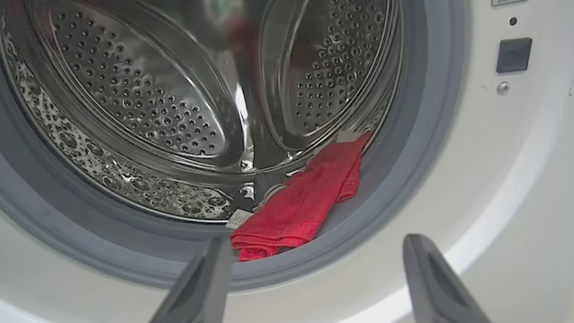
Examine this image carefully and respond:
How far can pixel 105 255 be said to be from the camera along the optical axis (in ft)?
1.09

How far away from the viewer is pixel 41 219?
31.2 centimetres

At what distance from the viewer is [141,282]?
0.35 metres

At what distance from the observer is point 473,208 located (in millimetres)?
331

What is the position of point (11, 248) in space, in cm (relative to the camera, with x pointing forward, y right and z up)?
(32.1, -20.0, -6.4)

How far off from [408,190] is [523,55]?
0.12 meters

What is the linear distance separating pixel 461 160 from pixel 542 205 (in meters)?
0.08

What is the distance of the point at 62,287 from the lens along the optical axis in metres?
0.34

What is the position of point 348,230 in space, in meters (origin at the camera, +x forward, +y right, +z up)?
(0.344, 0.049, -0.055)

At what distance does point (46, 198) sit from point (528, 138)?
34.1cm

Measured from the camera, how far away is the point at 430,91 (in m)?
0.30

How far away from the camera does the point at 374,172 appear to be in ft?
1.09

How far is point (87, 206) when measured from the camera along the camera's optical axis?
0.32m

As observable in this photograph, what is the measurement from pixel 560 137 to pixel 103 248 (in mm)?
345

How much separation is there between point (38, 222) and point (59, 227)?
0.57 inches

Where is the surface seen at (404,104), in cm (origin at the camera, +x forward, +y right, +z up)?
(30.6, 8.2, 3.9)

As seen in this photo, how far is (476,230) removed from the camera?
13.45 inches
